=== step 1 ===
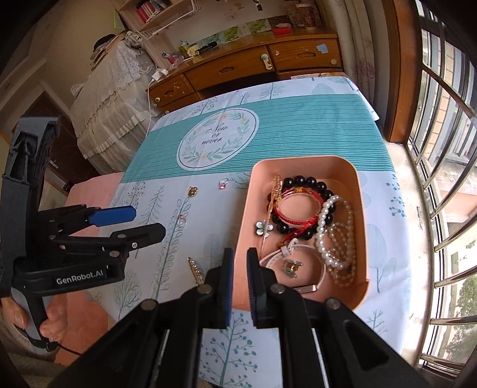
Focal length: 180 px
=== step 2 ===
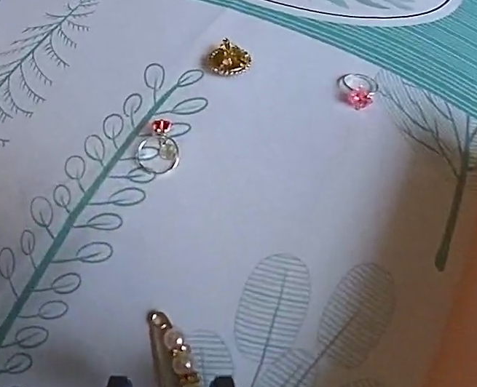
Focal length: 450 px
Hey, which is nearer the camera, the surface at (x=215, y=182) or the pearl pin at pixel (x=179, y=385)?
The pearl pin at pixel (x=179, y=385).
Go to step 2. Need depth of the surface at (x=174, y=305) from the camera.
Roughly 147 mm.
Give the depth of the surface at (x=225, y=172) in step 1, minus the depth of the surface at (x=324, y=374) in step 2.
175 mm.
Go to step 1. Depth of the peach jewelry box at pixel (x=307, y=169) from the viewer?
Roughly 224 mm.
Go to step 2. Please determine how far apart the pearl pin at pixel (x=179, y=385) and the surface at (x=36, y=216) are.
Roughly 86 mm.
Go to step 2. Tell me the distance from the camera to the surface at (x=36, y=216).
Roughly 162 mm.
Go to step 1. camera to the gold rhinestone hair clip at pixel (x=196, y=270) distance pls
Roughly 237 mm.
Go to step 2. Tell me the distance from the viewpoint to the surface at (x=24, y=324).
Roughly 141 mm.
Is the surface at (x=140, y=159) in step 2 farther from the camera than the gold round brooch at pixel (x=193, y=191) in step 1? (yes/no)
No.
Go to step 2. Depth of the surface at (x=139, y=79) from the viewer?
Roughly 197 mm.
